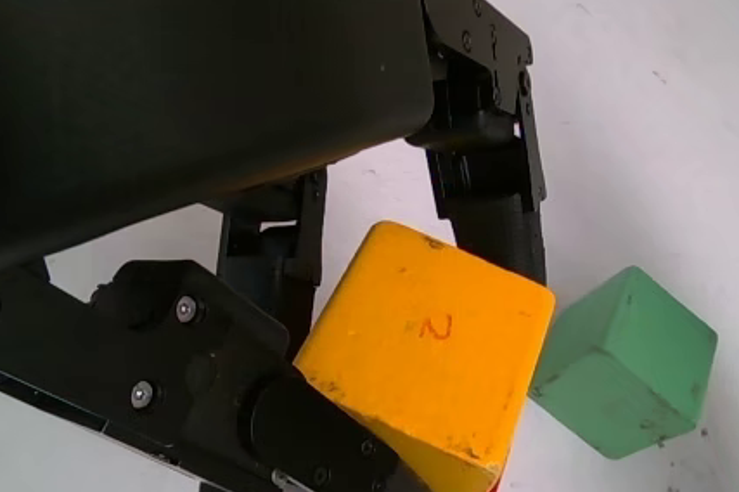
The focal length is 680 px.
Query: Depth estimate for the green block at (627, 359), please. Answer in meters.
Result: 0.241 m
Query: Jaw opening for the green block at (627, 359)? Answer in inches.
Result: 2.7 in
